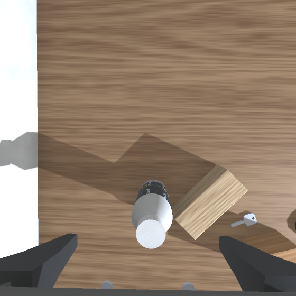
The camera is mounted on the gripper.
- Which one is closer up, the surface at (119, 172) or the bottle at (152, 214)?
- the bottle at (152, 214)
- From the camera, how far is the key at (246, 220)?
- approx. 323 mm
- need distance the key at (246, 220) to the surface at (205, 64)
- approx. 270 mm
